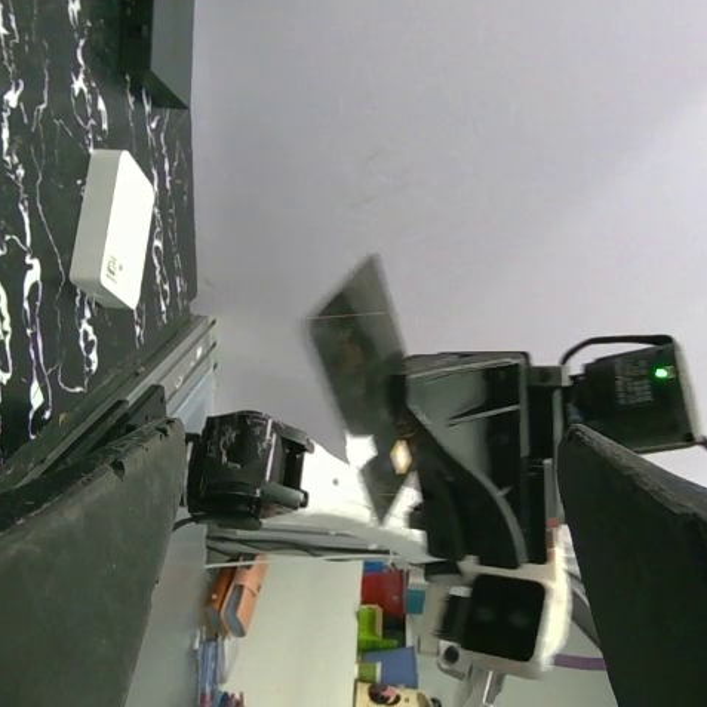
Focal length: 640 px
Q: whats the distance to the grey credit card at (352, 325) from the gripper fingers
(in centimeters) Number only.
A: 8.1
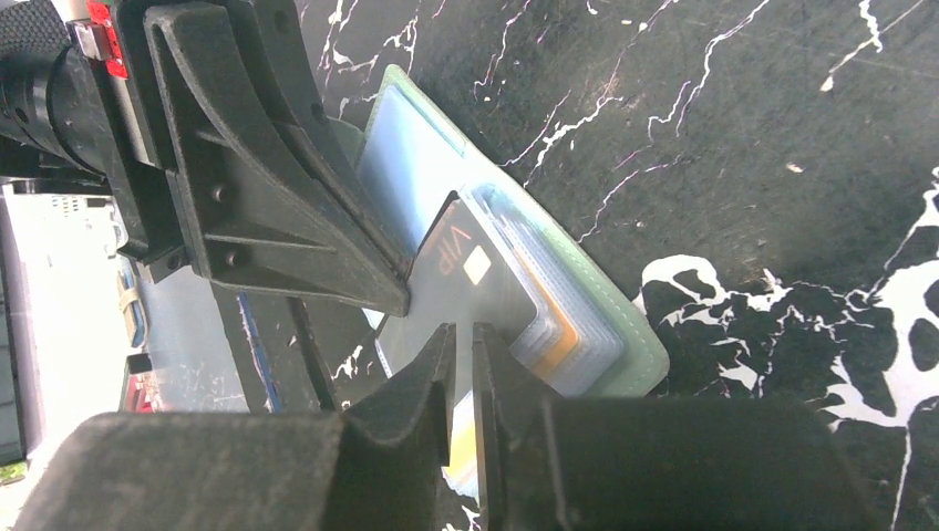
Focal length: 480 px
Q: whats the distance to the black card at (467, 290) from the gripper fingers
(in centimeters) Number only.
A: 1.5
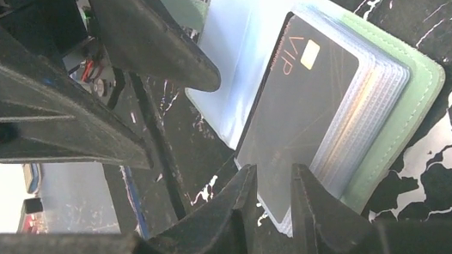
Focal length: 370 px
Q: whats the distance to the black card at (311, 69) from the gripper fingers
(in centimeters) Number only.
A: 4.5
